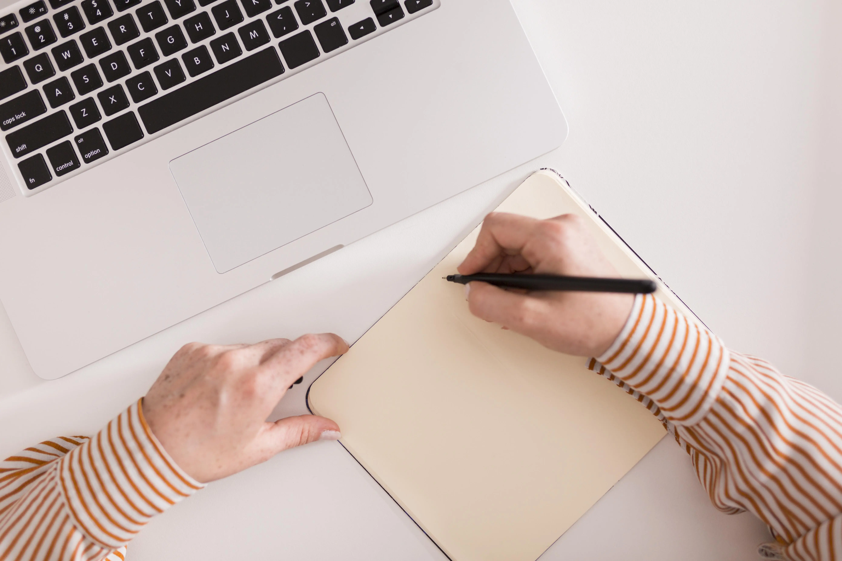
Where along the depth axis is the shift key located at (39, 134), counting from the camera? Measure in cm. The shift key located at (39, 134) sits 38.6 centimetres from the camera.
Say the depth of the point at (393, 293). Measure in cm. The photo places the point at (393, 293) at a depth of 41.1 centimetres.
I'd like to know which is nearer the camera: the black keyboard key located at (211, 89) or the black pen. Looking at the black keyboard key located at (211, 89) and the black pen, the camera sits closer to the black pen.
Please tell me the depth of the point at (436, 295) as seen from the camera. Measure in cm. The point at (436, 295) appears at a camera distance of 40.4 centimetres.
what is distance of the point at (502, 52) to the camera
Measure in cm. The distance between the lens and the point at (502, 52) is 38.8 centimetres.
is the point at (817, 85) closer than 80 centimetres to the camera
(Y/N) Y
